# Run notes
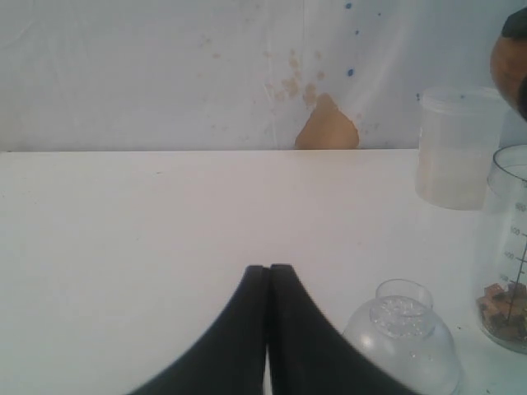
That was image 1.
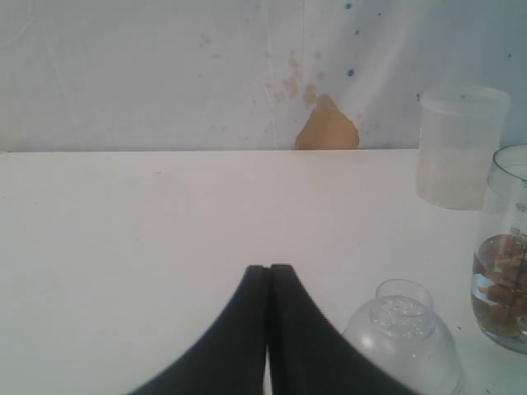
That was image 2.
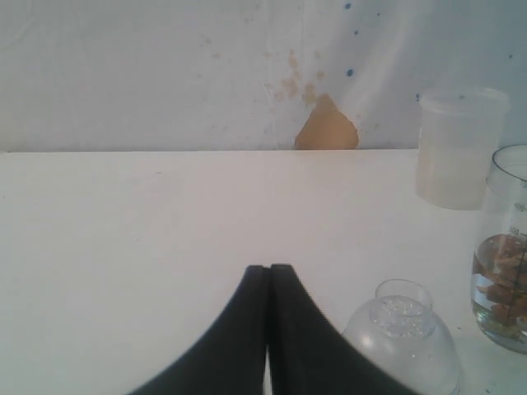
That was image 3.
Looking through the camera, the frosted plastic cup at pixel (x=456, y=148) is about 485 millimetres away.
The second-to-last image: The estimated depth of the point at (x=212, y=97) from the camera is 680 millimetres.
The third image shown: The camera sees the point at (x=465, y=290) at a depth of 391 millimetres.
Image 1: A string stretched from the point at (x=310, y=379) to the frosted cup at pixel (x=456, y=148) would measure 482 millimetres.
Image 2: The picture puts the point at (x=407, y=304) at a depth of 294 millimetres.
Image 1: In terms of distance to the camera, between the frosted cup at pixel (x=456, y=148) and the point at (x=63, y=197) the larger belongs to the point at (x=63, y=197).
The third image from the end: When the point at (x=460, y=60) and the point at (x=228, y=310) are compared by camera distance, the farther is the point at (x=460, y=60).
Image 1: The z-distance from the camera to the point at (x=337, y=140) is 702 millimetres.
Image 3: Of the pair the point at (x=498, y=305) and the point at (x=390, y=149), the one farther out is the point at (x=390, y=149).
